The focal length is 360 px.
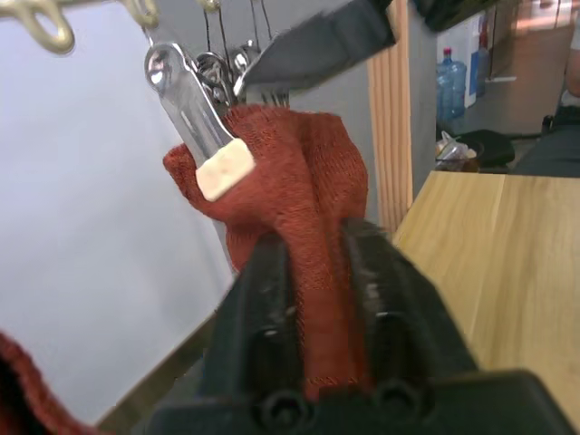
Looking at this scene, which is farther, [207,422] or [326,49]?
[326,49]

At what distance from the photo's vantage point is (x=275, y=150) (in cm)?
9.6

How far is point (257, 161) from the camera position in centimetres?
9.7

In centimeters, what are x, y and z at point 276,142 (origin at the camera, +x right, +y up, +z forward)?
(-0.5, 2.0, 9.9)

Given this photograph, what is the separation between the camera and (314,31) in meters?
0.115

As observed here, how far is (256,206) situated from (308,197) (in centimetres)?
1.4

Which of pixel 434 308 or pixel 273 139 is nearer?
pixel 434 308

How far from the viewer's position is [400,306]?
0.218ft

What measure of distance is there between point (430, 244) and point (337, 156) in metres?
0.315

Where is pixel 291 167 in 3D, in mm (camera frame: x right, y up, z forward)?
(-1, 12, 90)

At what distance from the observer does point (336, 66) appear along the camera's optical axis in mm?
120

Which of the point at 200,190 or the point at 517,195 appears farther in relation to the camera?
the point at 517,195

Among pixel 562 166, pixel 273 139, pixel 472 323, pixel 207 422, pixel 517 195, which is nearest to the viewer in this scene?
pixel 207 422

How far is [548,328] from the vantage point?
284mm

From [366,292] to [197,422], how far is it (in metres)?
0.037

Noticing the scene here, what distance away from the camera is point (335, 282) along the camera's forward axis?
0.285 ft

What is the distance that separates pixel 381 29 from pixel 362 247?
8.3cm

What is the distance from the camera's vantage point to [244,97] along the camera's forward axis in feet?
0.381

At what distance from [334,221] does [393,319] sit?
34 millimetres

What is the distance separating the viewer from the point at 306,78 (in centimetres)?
11.8

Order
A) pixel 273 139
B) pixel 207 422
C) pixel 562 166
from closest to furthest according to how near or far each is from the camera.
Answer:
1. pixel 207 422
2. pixel 273 139
3. pixel 562 166

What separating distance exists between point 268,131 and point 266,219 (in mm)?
27

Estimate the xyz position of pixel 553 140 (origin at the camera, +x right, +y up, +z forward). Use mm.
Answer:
(651, 188, 886)
